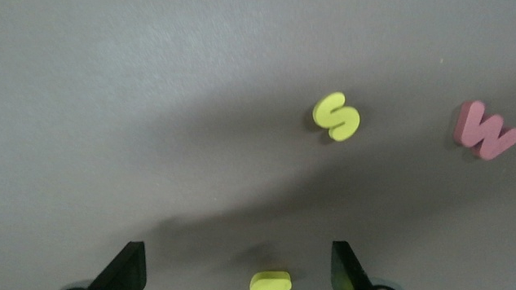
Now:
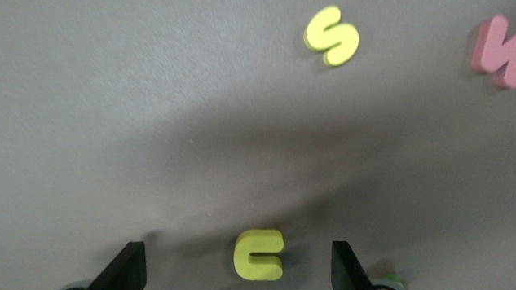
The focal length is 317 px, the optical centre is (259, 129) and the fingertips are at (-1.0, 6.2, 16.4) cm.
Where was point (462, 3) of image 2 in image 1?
[448, 87]
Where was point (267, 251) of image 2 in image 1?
out of view
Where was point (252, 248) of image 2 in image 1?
[265, 288]
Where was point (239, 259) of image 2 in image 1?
out of view
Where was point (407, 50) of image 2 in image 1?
[400, 126]
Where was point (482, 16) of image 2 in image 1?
[464, 98]
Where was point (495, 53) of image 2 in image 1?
[473, 131]
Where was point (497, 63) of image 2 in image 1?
[475, 140]
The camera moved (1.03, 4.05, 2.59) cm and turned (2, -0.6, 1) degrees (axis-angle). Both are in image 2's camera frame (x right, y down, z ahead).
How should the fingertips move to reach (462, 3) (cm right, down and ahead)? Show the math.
In image 1: (448, 87)
Lens distortion: small
With the camera's turn undone = (448, 87) rotated by (-2, 0.6, -1) degrees = (451, 95)
Shift in y = 95 - 3 = 92 px
Pixels from centre = 95 - 129 = -34 px
Depth = (focal length * move down - pixels from centre * move ahead) / shift = (317 * 4.05 - (-34) * 2.59) / 92 = (1283.85 - (-88.06)) / 92 = 1371.91 / 92 = 14.9 cm
Right of the camera: about 9.7 cm
Down from the camera: about -6.0 cm
Offset = (right, down, depth) - fingertips = (9.7, -6.0, 14.9) - (-1.0, 6.2, 16.4) = (10.7, -12.2, -1.5) cm
Between the fingers? no
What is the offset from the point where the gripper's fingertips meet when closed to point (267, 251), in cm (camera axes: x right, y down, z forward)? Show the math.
In image 1: out of view, so can't triangulate
Depth: about 15.2 cm
Right of the camera = (x - centre x) * depth / focal length = (267 - 259) * 15.2 / 317 = 0.4 cm
Down from the camera = (y - centre y) * depth / focal length = (251 - 129) * 15.2 / 317 = 5.8 cm
Offset = (right, down, depth) - fingertips = (0.4, 5.8, 15.2) - (-1.0, 6.2, 16.4) = (1.4, -0.4, -1.2) cm
Between the fingers? yes
